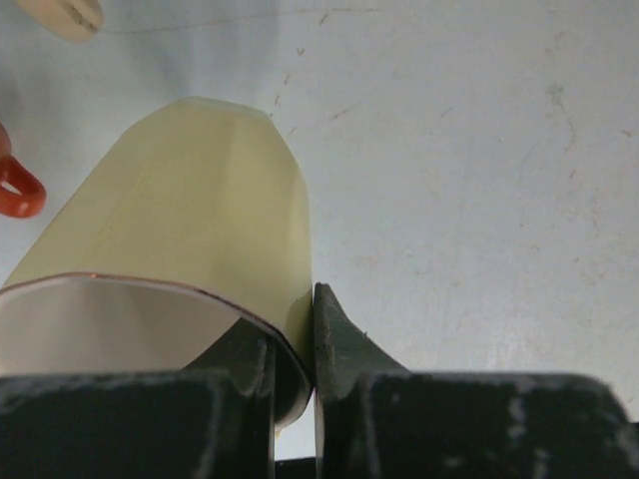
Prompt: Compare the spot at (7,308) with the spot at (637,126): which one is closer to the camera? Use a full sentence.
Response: Depth-wise, of the spot at (7,308) and the spot at (637,126), the nearer is the spot at (7,308).

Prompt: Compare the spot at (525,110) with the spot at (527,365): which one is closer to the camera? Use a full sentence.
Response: Depth-wise, of the spot at (525,110) and the spot at (527,365), the nearer is the spot at (525,110).

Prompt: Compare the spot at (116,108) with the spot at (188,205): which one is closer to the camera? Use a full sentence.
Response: Depth-wise, of the spot at (116,108) and the spot at (188,205), the nearer is the spot at (188,205).

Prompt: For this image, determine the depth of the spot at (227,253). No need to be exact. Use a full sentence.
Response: Measured from the camera, the spot at (227,253) is 9 centimeters away.

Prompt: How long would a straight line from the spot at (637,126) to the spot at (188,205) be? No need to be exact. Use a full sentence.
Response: From the spot at (637,126) to the spot at (188,205) it is 28 centimeters.

